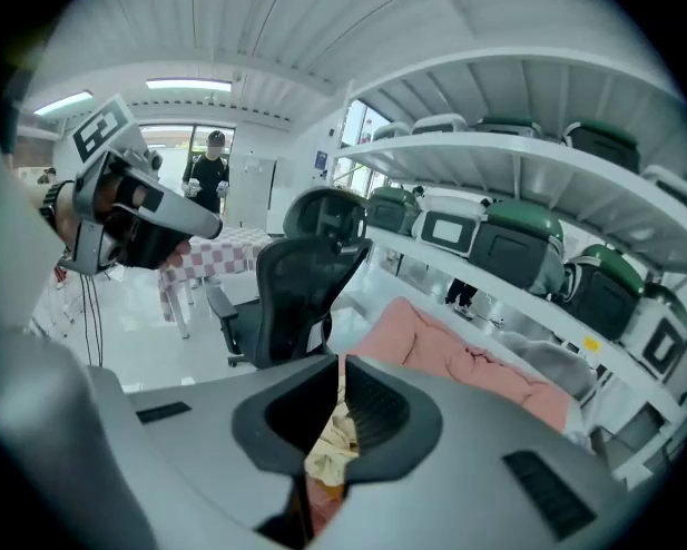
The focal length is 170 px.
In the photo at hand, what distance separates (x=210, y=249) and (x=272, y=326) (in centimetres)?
75.2

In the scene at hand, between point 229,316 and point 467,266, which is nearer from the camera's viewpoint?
point 467,266

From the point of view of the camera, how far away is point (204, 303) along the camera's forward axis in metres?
1.42

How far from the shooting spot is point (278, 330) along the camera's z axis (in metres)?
0.61

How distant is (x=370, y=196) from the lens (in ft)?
3.06

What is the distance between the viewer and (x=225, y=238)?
105.6 centimetres

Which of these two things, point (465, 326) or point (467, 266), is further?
point (465, 326)

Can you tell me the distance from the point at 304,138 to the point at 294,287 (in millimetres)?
4358

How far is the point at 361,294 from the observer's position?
944mm

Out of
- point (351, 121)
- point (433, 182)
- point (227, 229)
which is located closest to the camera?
point (433, 182)

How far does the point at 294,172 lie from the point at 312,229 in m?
3.87

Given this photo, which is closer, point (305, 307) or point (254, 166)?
point (305, 307)

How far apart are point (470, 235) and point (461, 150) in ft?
1.09

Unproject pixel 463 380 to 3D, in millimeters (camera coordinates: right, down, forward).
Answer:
(317, 280, 345)

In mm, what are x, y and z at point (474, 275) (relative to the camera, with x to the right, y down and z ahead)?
(390, 3, 422)

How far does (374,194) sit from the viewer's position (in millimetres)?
911

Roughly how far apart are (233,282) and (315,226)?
1885mm

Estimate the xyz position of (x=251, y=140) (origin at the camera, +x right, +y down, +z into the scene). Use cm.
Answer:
(-197.9, -286.0, 273.1)

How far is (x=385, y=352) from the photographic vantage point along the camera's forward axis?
1.529 ft

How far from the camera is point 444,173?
778 mm

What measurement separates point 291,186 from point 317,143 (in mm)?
1346

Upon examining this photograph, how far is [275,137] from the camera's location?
295.4 cm

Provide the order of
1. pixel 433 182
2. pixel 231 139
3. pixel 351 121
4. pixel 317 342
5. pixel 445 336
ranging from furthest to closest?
1. pixel 351 121
2. pixel 231 139
3. pixel 433 182
4. pixel 317 342
5. pixel 445 336
